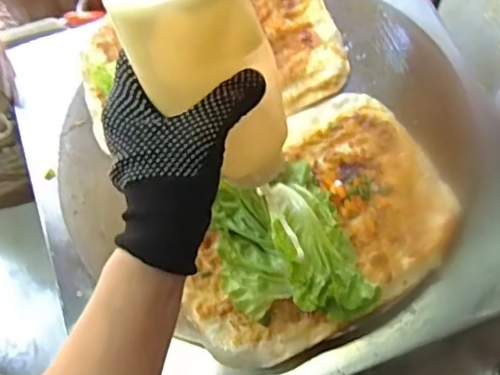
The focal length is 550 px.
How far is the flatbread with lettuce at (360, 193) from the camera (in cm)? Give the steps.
Edges: (188, 323), (422, 145)
Physical span ≈ 25.2 cm
Span in the image = √((422 - 188)² + (323 - 145)²) = 294 px
Distance = focal length · physical span / span in the image = 550 · 25.2 / 294 = 47.1 cm
